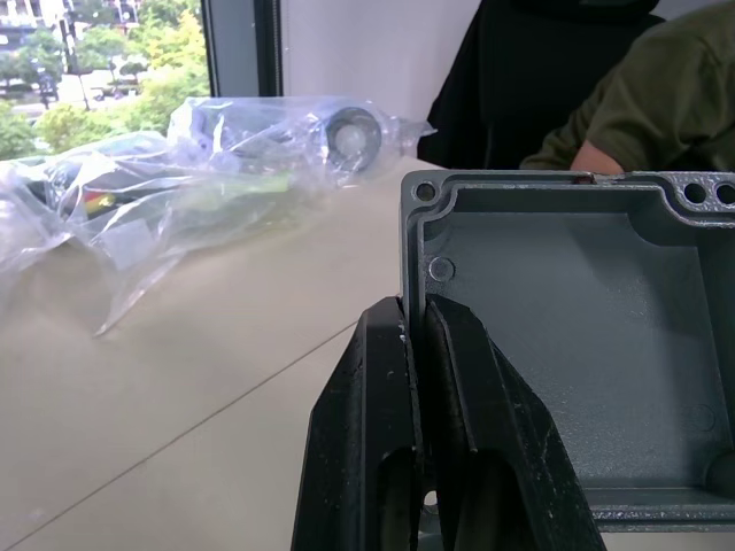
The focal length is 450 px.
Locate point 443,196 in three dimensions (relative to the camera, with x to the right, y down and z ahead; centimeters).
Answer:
(1.7, -1.7, 10.0)

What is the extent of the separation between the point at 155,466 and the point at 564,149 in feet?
2.316

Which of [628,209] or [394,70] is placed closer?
[628,209]

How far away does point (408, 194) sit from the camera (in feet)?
0.320

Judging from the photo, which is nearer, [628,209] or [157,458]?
[628,209]

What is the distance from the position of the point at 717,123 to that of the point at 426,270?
2.144ft

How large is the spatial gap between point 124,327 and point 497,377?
0.292m

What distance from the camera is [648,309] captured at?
105 millimetres

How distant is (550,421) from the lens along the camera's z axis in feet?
0.200

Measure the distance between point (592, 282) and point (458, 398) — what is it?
61 millimetres

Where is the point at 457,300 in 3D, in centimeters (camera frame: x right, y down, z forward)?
(2.0, 0.6, 10.4)

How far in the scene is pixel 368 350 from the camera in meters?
0.071

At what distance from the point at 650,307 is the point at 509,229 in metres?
0.038

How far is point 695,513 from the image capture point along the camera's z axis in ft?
0.280

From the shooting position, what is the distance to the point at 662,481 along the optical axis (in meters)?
0.095

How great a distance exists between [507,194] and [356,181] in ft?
1.187

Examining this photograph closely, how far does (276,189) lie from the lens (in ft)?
1.224

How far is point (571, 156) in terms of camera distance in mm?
700

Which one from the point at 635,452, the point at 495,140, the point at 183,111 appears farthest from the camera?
the point at 495,140

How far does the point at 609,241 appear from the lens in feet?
0.354

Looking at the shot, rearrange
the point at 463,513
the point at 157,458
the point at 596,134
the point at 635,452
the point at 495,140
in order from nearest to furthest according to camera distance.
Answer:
the point at 463,513
the point at 635,452
the point at 157,458
the point at 596,134
the point at 495,140

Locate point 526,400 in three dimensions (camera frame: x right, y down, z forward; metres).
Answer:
(0.022, 0.018, 0.063)

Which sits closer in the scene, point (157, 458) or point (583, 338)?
point (583, 338)
